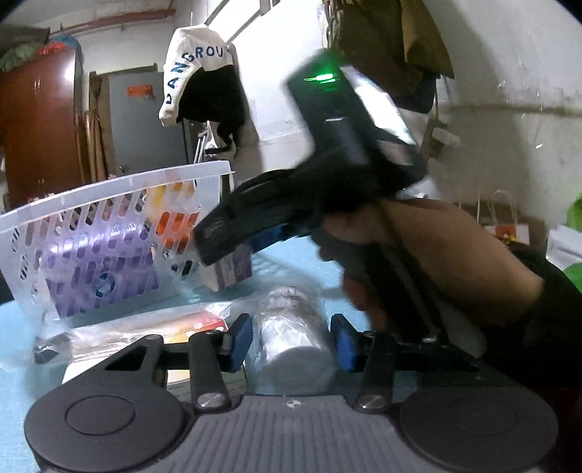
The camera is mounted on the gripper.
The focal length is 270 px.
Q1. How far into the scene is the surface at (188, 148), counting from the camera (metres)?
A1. 2.523 m

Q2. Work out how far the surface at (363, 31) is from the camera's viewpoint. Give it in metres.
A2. 0.405 m

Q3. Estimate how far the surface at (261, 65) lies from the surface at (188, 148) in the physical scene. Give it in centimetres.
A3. 172.4 cm

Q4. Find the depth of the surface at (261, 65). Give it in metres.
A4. 1.084 m

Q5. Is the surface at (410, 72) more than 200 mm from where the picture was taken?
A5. yes

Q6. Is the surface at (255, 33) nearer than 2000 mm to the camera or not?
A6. yes

